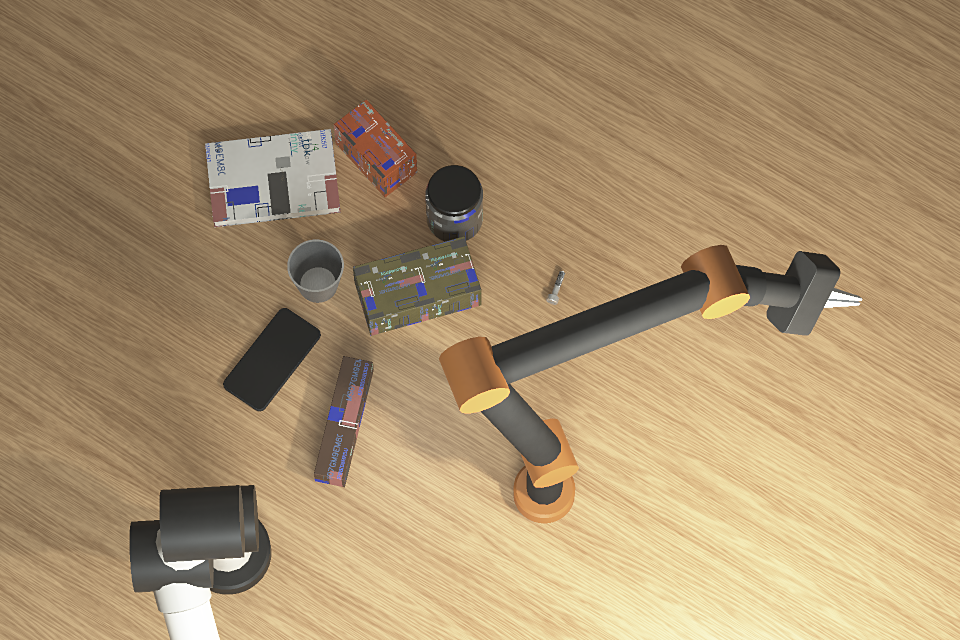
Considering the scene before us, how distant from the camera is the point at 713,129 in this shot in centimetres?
480.8

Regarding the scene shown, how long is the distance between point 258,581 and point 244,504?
21.7 centimetres

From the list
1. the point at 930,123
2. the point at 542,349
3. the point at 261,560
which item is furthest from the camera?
the point at 930,123

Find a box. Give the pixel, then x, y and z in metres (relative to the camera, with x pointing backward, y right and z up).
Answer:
[343,421], at (-4.594, -0.206, -0.153)

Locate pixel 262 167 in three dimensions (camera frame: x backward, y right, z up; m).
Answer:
(-4.763, -0.341, 0.239)

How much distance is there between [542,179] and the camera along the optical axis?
4.78 meters

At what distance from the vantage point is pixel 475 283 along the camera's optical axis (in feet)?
15.23

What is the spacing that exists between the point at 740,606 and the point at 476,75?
0.96 metres

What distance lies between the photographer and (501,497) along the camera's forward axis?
15.056ft

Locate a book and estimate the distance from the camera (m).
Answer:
[272, 178], 4.756 m

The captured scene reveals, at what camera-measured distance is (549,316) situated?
4.69 metres

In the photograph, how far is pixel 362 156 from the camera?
4.71 metres

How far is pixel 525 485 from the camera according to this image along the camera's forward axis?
4.56 m

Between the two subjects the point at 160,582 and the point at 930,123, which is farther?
the point at 930,123

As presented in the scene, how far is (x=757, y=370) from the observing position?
4.66 metres

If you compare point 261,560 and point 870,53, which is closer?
point 261,560

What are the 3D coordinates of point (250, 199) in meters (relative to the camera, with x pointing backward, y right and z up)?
(-4.744, -0.358, 0.188)

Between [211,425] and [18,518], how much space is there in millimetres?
322

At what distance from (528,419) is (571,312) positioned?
1.792ft
